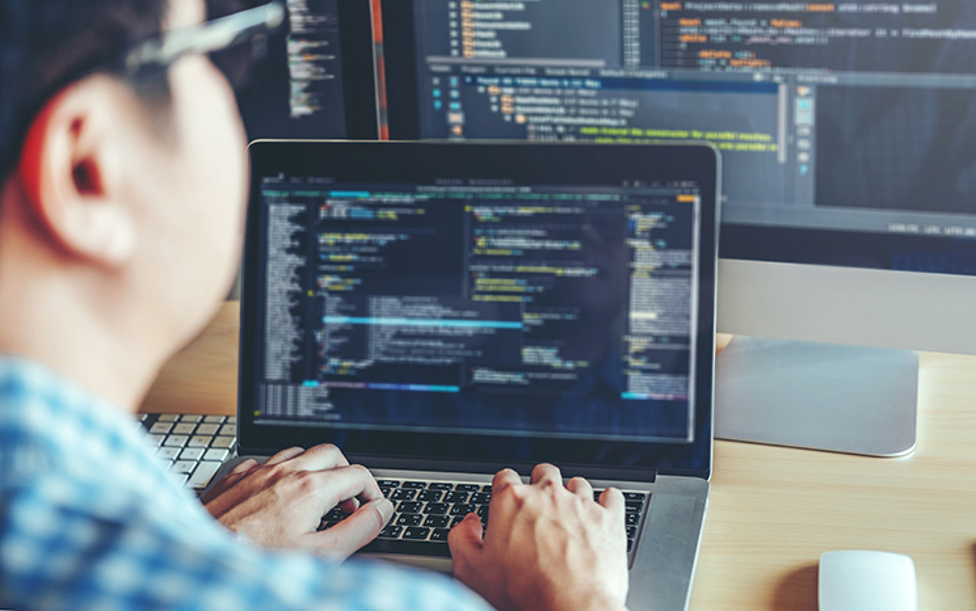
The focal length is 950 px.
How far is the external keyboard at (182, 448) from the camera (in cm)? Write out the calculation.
Edge pixels: (139, 421), (236, 421)
Actual size ≈ 8.7 cm
Size in the image = 236 - 139 = 97 px
Distance from the camera = focal length · actual size / size in the image = 950 · 8.7 / 97 = 85.2 cm
